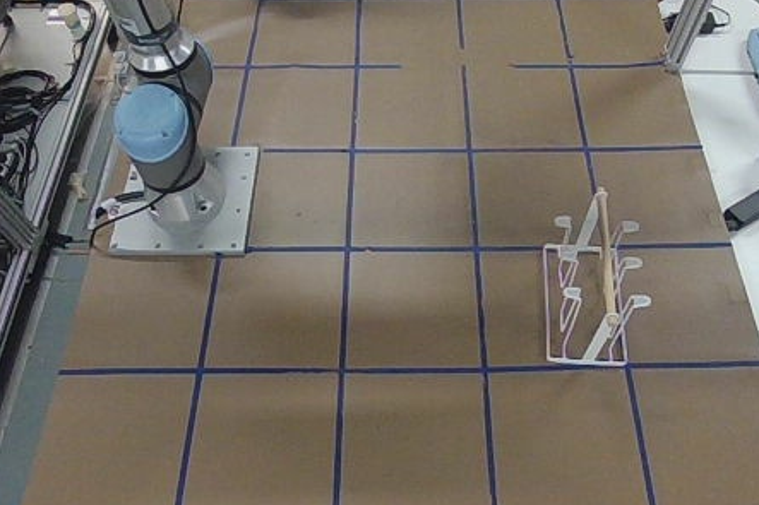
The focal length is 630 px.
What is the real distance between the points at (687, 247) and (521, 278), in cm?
32.1
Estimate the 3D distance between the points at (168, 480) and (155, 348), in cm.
23.0
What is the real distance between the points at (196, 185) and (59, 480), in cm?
53.1
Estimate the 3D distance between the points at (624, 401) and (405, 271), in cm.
43.5
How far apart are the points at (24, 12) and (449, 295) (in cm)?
236.4
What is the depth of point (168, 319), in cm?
111.3
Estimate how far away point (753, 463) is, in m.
0.979
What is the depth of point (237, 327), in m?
1.103
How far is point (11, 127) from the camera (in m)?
2.182
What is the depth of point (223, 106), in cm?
135.9
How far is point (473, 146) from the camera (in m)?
1.302
